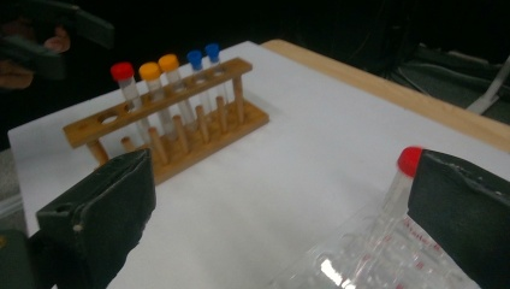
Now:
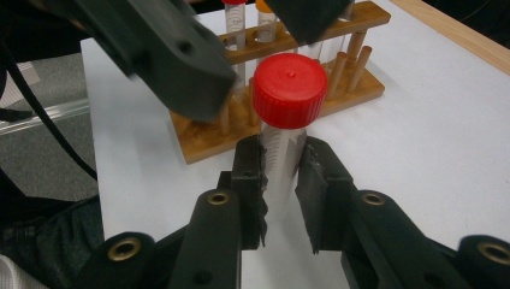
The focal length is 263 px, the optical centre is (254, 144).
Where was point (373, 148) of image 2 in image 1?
[265, 161]
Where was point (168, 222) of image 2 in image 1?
hidden
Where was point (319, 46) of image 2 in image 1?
[205, 94]
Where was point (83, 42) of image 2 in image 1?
[11, 132]
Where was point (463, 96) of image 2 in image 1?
[329, 109]
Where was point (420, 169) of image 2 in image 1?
[300, 167]
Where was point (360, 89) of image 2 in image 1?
[249, 120]
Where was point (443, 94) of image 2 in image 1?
[315, 110]
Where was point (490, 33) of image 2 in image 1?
[379, 58]
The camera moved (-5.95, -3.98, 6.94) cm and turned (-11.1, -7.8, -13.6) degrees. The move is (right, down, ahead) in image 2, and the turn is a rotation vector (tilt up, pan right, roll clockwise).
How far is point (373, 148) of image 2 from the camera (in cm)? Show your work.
In image 1: (265, 161)
Lens distortion: small
Corrected for the turn = (265, 161) rotated by (11.1, 7.8, 13.6) degrees = (303, 117)
Shift in x = 303 − 373 = -70 px
Pixels from centre = 303 − 254 = 49 px
Depth = (focal length × move right − pixels from centre × move ahead) / shift = (263 × (-5.95) − 49 × 6.94) / (-70) = (-1564.85 − 340.06) / (-70) = -1904.91 / (-70) = 27.2 cm
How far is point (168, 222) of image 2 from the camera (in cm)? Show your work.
In image 1: hidden, so can't triangulate
Depth by eye ≈ 22.1 cm
